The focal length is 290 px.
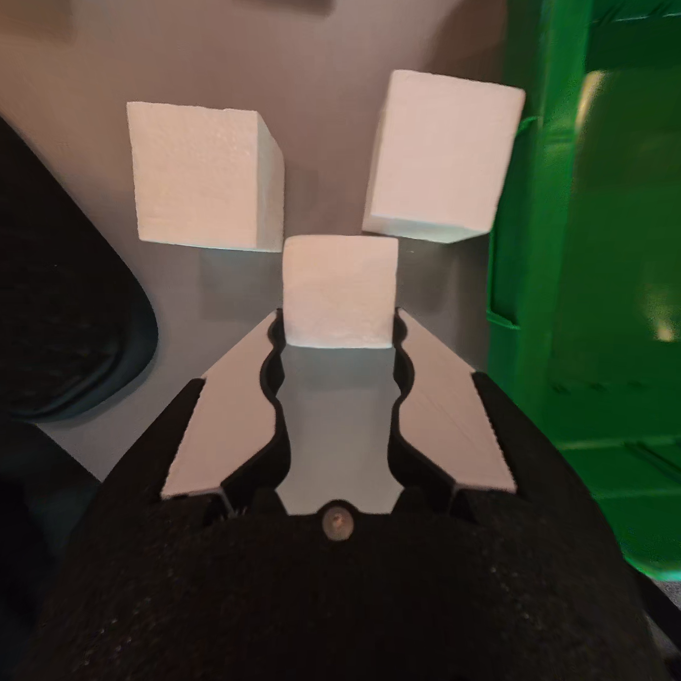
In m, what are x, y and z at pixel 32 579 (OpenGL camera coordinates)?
(-0.220, -0.171, -0.204)

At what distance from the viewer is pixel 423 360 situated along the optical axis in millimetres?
99

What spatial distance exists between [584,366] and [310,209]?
194mm

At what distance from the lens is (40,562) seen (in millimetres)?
209

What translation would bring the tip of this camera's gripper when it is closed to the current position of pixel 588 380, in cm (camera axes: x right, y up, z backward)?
(15.8, -3.9, -2.9)

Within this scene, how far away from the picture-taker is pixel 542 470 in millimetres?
65

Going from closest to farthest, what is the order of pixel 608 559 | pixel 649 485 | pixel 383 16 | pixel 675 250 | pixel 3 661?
pixel 608 559 → pixel 649 485 → pixel 383 16 → pixel 675 250 → pixel 3 661

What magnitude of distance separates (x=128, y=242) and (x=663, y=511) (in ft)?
0.903

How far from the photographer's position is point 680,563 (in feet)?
0.290

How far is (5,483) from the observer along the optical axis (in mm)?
205

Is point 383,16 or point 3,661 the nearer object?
point 383,16

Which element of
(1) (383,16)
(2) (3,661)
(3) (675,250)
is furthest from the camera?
(2) (3,661)

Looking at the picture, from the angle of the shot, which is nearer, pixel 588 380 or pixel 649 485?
pixel 649 485

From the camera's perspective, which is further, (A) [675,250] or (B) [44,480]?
(B) [44,480]

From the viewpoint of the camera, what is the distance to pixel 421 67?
0.143 m

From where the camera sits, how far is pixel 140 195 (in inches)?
4.48

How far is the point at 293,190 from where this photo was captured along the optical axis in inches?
6.23

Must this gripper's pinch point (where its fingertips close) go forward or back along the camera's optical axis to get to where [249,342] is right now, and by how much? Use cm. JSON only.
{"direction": "back", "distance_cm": 4.5}

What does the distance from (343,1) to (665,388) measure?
0.891ft

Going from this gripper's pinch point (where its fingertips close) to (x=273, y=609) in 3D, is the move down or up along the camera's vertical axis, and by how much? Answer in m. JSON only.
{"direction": "down", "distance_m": 0.053}

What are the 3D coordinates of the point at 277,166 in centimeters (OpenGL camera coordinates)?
(-3.1, 8.6, -14.1)

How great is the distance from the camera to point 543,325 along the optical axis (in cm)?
12.2

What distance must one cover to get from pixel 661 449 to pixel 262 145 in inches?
8.59

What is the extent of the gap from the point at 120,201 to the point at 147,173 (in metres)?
0.069

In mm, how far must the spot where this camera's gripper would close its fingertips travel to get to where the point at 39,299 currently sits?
163

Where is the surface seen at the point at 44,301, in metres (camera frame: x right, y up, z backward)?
(-0.161, 0.021, -0.155)

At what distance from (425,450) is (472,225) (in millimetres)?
93
